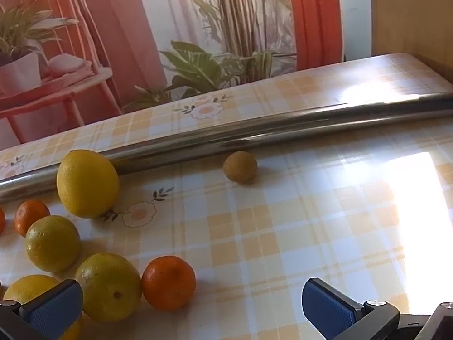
Not the length, the width: how wide is the mandarin at x=169, y=282?
3.5 cm.

Ignore everything else; how wide is the small brown fruit at x=240, y=167?
2.9 cm.

which one is more distant the greenish lemon at x=108, y=287 or the small brown fruit at x=240, y=167
The small brown fruit.

How far is the mandarin at x=169, y=282 from me, looking through this camera?
20.6 cm.

